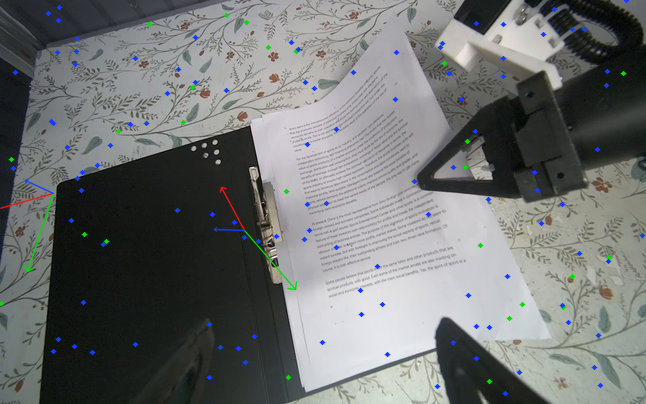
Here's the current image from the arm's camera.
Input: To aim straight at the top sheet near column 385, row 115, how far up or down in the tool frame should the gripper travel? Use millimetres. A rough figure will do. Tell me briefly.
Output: Target offset 53 mm up.
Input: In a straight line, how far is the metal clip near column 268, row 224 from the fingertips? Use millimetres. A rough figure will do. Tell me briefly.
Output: Around 183 mm to the metal clip near column 268, row 224.
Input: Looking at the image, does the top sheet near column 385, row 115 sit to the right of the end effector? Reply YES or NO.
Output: YES
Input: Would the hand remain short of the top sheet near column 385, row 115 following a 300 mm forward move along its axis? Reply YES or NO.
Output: NO
